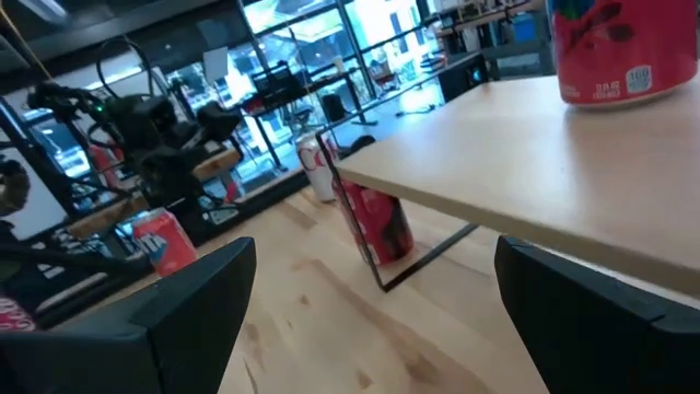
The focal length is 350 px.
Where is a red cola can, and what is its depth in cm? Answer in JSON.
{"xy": [161, 239], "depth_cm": 57.7}
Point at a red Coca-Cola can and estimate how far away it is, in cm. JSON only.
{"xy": [15, 319], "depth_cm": 48.7}
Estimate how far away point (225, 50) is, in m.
3.702
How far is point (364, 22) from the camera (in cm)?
375.0
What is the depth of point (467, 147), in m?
0.256
